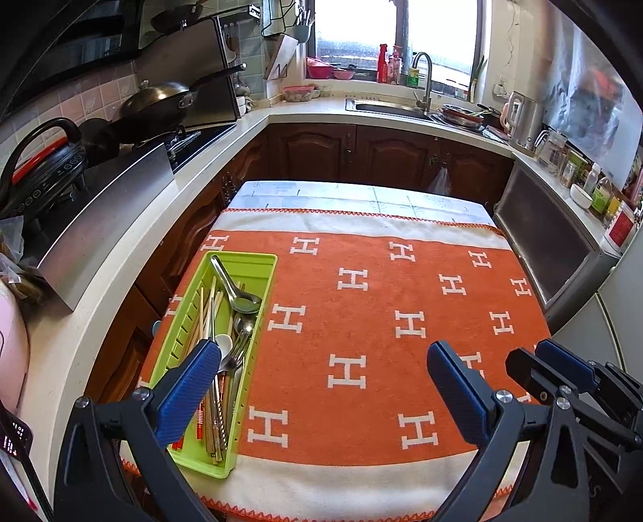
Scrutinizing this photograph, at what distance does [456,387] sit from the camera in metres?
0.08

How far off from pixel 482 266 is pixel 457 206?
224 millimetres

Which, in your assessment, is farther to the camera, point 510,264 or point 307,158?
point 307,158

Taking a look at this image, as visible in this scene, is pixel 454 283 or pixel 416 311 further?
pixel 454 283

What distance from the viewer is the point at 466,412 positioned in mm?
67

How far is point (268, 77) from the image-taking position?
0.80m

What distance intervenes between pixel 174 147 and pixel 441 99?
1.41 meters

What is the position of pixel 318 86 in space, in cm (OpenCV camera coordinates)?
(-0.8, -105.7, 110.8)

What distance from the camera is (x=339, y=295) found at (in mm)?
363

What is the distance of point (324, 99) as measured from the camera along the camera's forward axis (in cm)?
108.7

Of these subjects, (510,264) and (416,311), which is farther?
(510,264)

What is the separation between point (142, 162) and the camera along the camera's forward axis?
0.33 meters

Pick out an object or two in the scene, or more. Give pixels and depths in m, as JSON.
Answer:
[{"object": "orange cloth", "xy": [385, 321], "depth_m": 0.334}, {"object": "green tray", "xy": [257, 263], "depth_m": 0.363}]

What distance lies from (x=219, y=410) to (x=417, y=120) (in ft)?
3.60

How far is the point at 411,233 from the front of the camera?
465 millimetres

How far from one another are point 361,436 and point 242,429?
135 mm

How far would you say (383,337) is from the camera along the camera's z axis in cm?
31.7

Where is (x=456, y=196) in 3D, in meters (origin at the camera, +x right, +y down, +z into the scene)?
(0.635, -0.356, 0.989)
